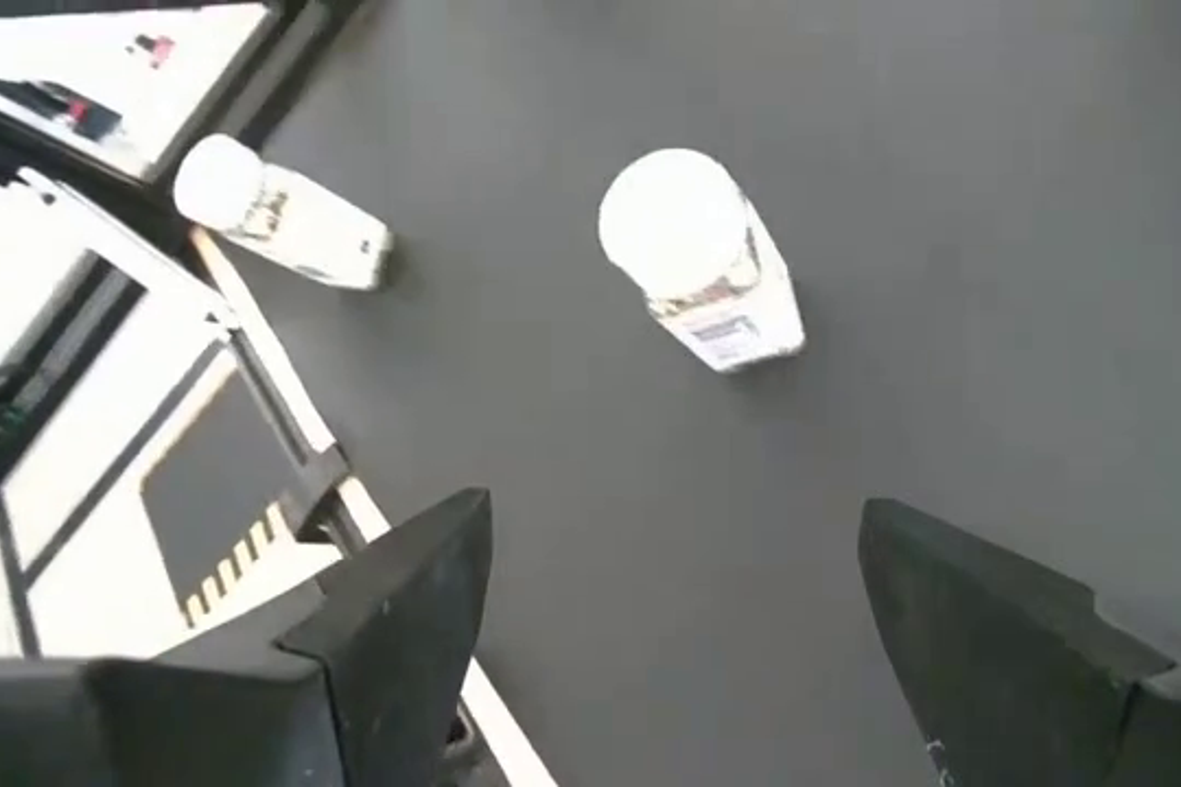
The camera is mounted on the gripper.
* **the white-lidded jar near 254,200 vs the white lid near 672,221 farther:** The white-lidded jar.
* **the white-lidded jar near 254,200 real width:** 47 millimetres.
